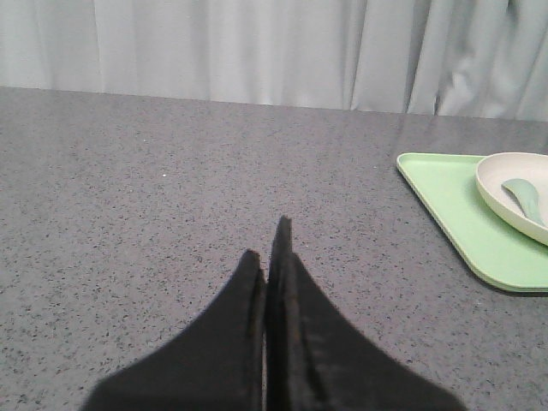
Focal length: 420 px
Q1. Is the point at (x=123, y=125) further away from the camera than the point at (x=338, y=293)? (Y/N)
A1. Y

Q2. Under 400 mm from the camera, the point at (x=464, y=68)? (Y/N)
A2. N

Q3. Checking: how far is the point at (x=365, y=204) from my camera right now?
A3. Around 495 mm.

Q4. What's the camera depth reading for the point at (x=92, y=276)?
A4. 355 mm, roughly.

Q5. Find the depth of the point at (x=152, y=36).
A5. The depth is 707 mm.

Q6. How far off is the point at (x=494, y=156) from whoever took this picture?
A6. 568 mm.

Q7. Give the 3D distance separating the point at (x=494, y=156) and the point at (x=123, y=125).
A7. About 528 mm.

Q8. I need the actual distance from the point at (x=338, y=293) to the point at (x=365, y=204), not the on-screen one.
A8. 159 mm or so.

